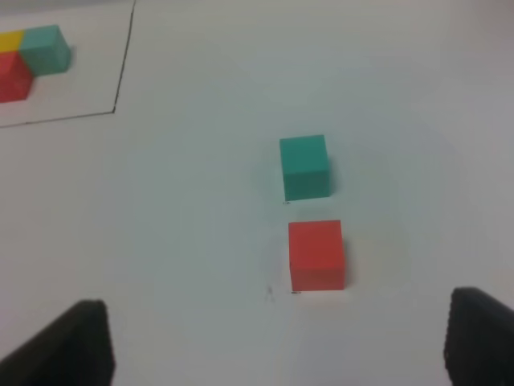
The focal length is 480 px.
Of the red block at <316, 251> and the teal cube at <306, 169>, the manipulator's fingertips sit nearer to the red block.
